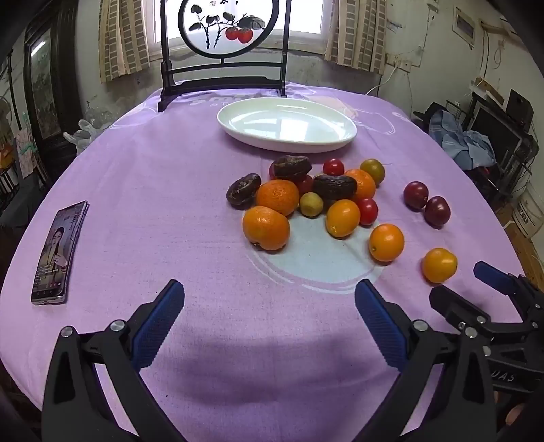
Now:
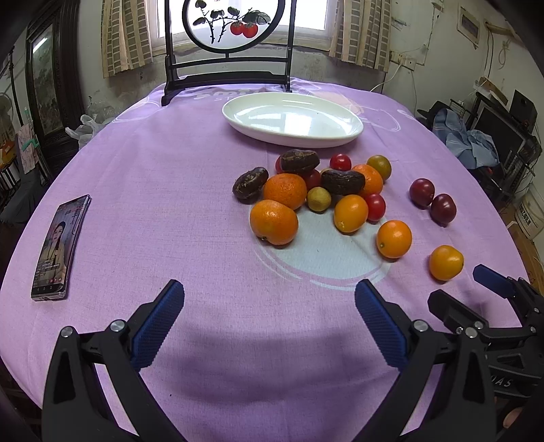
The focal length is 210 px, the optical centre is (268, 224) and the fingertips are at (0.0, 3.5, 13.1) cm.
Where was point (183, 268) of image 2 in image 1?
[178, 272]
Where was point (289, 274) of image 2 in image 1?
[281, 278]
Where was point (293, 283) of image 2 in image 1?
[285, 287]
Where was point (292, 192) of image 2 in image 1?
[284, 198]
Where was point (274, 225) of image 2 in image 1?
[265, 231]
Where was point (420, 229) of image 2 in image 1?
[413, 232]
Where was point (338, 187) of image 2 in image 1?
[329, 192]
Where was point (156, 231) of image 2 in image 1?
[153, 237]
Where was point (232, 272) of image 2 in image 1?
[224, 277]
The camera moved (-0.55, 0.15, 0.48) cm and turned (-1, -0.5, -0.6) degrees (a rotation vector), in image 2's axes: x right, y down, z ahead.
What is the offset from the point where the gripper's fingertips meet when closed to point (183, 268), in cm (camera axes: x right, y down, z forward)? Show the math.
Match in image 1: (178, 272)
Lens distortion: small
With the camera's turn undone = (178, 272) rotated by (1, 0.5, 0.6) degrees = (180, 267)
Shift in x = 180 − 183 = -3 px, too small to triangulate
Depth ≈ 17.1 cm
Right of the camera ≈ -7.5 cm
Down from the camera ≈ 3.9 cm
Offset = (right, down, depth) − fingertips = (-7.5, 3.9, 17.1) − (0.0, 3.5, 13.1) = (-7.5, 0.4, 4.0) cm
Between the fingers? no
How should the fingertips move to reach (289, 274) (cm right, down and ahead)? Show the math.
Match in image 1: (281, 278)
Lens distortion: small
With the camera's turn undone = (281, 278) rotated by (1, 0.5, 0.6) degrees = (282, 274)
Shift in x = 282 − 289 = -7 px, too small to triangulate
Depth ≈ 17.3 cm
Right of the camera = (x − centre x) × depth ÷ focal length = (289 − 268) × 17.3 ÷ 210 = 1.7 cm
Down from the camera = (y − centre y) × depth ÷ focal length = (274 − 224) × 17.3 ÷ 210 = 4.1 cm
Offset = (right, down, depth) − fingertips = (1.7, 4.1, 17.3) − (0.0, 3.5, 13.1) = (1.7, 0.6, 4.2) cm
Between the fingers? no
